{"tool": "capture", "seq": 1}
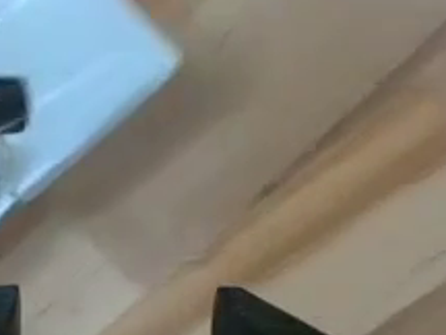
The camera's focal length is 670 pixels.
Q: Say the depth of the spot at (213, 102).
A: 15.7 centimetres
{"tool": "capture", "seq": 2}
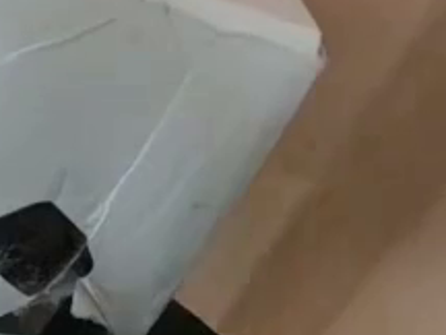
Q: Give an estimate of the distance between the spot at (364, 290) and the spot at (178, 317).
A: 4.9 centimetres
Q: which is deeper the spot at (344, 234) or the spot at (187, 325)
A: The spot at (344, 234)
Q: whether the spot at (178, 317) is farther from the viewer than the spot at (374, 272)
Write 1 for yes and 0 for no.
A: 0
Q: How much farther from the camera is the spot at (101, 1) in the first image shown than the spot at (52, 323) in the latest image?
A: 5.5 centimetres
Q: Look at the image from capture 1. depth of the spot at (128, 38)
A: 14.2 centimetres
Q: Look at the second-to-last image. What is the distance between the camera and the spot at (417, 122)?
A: 15.8 centimetres
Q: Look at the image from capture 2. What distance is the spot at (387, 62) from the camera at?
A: 10.5 centimetres
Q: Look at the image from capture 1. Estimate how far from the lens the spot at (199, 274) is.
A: 17.2 centimetres
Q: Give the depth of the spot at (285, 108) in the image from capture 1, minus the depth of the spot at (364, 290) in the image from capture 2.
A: 2.8 centimetres
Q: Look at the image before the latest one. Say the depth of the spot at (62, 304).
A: 17.6 centimetres
